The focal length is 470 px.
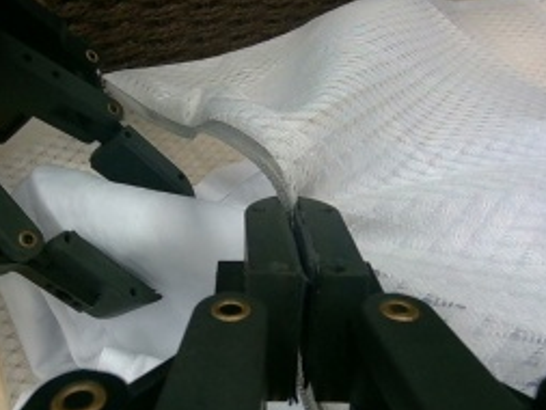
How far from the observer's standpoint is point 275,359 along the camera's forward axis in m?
0.08

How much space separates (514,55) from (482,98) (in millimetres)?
108

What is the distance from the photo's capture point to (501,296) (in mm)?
211

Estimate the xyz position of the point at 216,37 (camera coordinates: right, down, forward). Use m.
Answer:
(-0.036, -0.106, 0.295)

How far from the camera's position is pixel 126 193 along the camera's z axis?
15.9 cm

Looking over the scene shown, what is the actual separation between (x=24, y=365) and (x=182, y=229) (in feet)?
0.33

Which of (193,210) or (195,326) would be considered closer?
(195,326)

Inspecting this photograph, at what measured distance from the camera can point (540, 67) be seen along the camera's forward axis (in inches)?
13.49

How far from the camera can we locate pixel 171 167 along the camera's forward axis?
7.41 inches

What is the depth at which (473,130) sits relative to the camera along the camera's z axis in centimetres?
25.0

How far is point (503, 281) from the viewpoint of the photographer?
21.5 cm

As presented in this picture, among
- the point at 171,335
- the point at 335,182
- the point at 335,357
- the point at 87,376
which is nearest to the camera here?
the point at 87,376

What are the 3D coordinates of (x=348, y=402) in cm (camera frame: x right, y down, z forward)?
(1.3, 3.4, 8.2)

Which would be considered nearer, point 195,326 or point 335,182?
point 195,326

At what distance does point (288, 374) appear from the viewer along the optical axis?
0.08 meters

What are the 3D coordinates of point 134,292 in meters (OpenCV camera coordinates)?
(-0.046, 0.029, 0.153)

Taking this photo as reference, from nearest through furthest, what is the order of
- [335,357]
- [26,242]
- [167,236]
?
1. [335,357]
2. [26,242]
3. [167,236]

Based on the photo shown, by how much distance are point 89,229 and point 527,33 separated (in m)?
0.36

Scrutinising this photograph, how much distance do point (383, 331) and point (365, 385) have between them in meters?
0.01

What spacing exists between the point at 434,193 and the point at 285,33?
16.1 centimetres

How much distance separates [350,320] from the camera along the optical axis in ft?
0.26

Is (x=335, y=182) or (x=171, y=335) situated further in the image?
(x=335, y=182)

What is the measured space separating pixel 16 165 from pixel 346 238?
213mm
